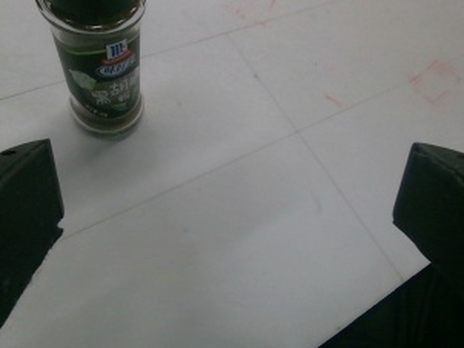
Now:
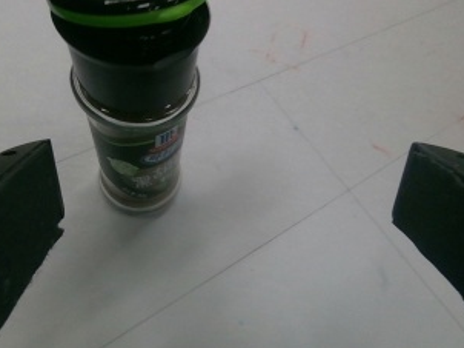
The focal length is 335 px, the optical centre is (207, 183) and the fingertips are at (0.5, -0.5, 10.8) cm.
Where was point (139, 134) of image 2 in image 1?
[92, 42]
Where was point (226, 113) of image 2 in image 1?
[193, 58]
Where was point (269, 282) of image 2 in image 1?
[215, 200]
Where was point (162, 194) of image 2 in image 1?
[122, 117]
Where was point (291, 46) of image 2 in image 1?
[260, 5]
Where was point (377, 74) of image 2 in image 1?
[339, 35]
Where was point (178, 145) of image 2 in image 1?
[133, 65]
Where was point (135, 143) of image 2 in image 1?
[90, 52]
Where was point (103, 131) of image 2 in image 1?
[62, 39]
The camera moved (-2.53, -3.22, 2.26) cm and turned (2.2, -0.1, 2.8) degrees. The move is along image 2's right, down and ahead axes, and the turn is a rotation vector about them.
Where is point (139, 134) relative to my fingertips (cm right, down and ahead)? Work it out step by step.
Same point in image 1: (92, 42)
Lens distortion: small
Corrected for the turn = (92, 42) rotated by (-2.2, 0.1, -2.8) degrees = (88, 63)
Shift in y = 63 - 134 = -71 px
Pixels from centre = 63 - 183 = -120 px
Depth = (focal length × move down - pixels from centre × move ahead) / shift = (335 × (-3.22) - (-120) × 2.26) / (-71) = (-1078.7 - (-271.2)) / (-71) = -807.5 / (-71) = 11.4 cm
Right of the camera = (x - centre x) × depth / focal length = (139 - 207) × 11.4 / 335 = -2.3 cm
Down from the camera = (y - centre y) × depth / focal length = (134 - 183) × 11.4 / 335 = -1.7 cm
From the fingertips = (right, down, depth) - fingertips = (-2.3, -1.7, 11.4) - (0.5, -0.5, 10.8) = (-2.8, -1.2, 0.6) cm
Between the fingers? maybe
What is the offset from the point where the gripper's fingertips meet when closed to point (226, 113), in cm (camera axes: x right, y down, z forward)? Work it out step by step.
Same point in image 1: (193, 58)
Lens distortion: small
Corrected for the turn = (193, 58) rotated by (-2.2, 0.1, -2.8) degrees = (188, 73)
Shift in y = 73 - 113 = -40 px
Pixels from centre = 73 - 183 = -110 px
Depth = (focal length × move down - pixels from centre × move ahead) / shift = (335 × (-3.22) - (-110) × 2.26) / (-40) = (-1078.7 - (-248.6)) / (-40) = -830.1 / (-40) = 20.8 cm
Right of the camera = (x - centre x) × depth / focal length = (226 - 207) × 20.8 / 335 = 1.2 cm
Down from the camera = (y - centre y) × depth / focal length = (113 - 183) × 20.8 / 335 = -4.3 cm
From the fingertips = (right, down, depth) - fingertips = (1.2, -4.3, 20.8) - (0.5, -0.5, 10.8) = (0.7, -3.8, 10.0) cm
Between the fingers? no
